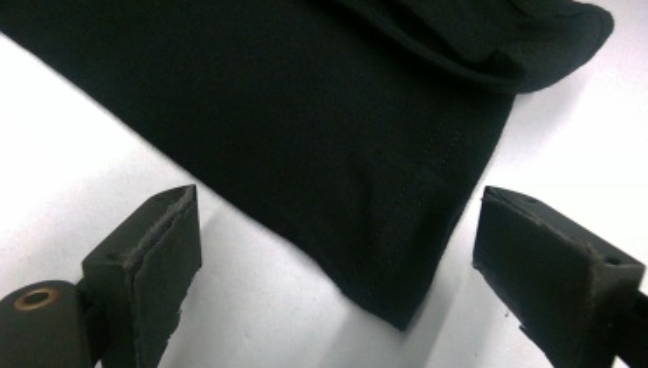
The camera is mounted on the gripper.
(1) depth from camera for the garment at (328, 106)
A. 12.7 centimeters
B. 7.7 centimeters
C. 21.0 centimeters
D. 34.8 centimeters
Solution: A
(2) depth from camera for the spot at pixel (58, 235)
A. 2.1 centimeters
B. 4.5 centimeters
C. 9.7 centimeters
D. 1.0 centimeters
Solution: C
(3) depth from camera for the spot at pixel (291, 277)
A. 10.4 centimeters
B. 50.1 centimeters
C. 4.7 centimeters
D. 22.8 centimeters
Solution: A
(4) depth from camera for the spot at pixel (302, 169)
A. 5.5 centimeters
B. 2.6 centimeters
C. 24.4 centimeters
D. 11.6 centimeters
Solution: D
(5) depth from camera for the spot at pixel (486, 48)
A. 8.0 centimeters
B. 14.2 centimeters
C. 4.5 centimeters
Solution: B
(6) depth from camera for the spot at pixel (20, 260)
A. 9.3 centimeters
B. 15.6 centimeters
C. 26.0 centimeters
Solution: A
